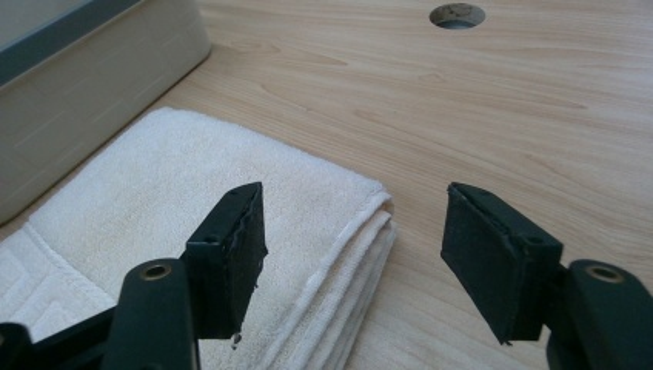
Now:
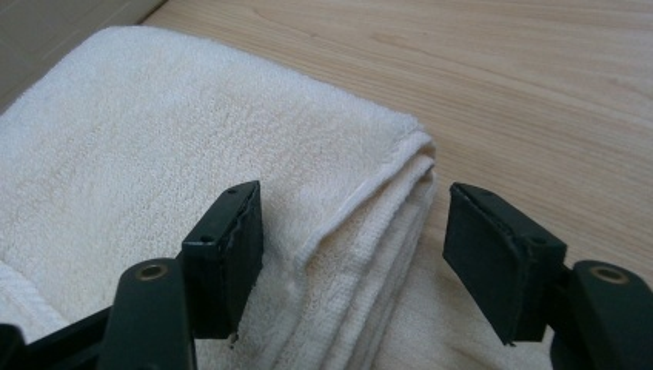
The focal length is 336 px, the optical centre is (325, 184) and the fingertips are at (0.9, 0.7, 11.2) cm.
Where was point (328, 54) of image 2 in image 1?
[322, 123]
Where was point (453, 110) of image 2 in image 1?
[414, 173]
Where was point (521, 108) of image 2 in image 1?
[463, 175]
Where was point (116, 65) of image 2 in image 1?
[171, 141]
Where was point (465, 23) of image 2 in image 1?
[426, 106]
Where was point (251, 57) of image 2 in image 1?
[268, 139]
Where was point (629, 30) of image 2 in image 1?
[541, 118]
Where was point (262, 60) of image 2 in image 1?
[275, 141]
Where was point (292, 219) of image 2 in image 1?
[297, 249]
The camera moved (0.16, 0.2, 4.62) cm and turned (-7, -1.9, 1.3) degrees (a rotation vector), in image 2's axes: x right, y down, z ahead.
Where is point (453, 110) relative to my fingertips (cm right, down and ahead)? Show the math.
Same point in image 1: (414, 173)
Lens distortion: small
Without the rotation = (414, 173) rotated by (7, 1.9, -1.3) degrees = (426, 129)
Shift in x = 426 - 453 = -27 px
Pixels from centre = 426 - 325 = 101 px
Depth = (focal length · move right - pixels from centre · move ahead) / shift = (336 · 0.16 - 101 · 4.62) / (-27) = (53.76 - 466.62) / (-27) = -412.86 / (-27) = 15.3 cm
Right of the camera = (x - centre x) · depth / focal length = (453 - 325) · 15.3 / 336 = 5.8 cm
Down from the camera = (y - centre y) · depth / focal length = (110 - 184) · 15.3 / 336 = -3.4 cm
From the fingertips = (right, down, depth) - fingertips = (5.8, -3.4, 15.3) - (0.9, 0.7, 11.2) = (4.9, -4.1, 4.1) cm
Is that point where the fingertips would close? no
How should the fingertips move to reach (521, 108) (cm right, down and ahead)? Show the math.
Same point in image 1: (463, 175)
Lens distortion: small
Without the rotation = (463, 175) rotated by (7, 1.9, -1.3) degrees = (477, 130)
Shift in x = 477 - 521 = -44 px
Pixels from centre = 477 - 325 = 152 px
Depth = (focal length · move right - pixels from centre · move ahead) / shift = (336 · 0.16 - 152 · 4.62) / (-44) = (53.76 - 702.24) / (-44) = -648.48 / (-44) = 14.7 cm
Right of the camera = (x - centre x) · depth / focal length = (521 - 325) · 14.7 / 336 = 8.6 cm
Down from the camera = (y - centre y) · depth / focal length = (108 - 184) · 14.7 / 336 = -3.3 cm
From the fingertips = (right, down, depth) - fingertips = (8.6, -3.3, 14.7) - (0.9, 0.7, 11.2) = (7.7, -4.0, 3.5) cm
Is that point where the fingertips would close? no
